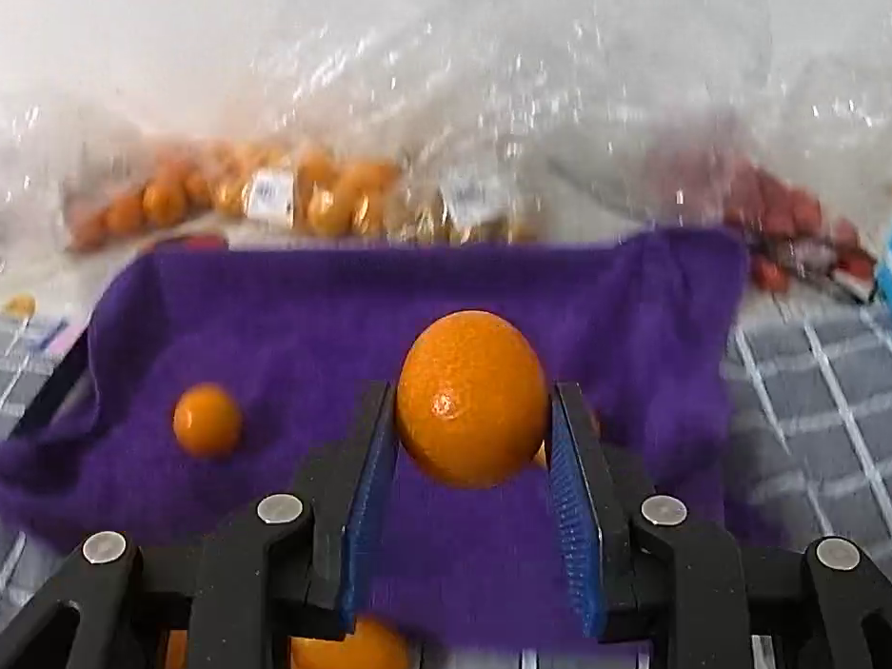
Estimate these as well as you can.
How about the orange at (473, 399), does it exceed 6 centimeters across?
no
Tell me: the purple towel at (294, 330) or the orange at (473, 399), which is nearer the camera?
the orange
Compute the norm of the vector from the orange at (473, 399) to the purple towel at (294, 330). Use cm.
25 centimeters
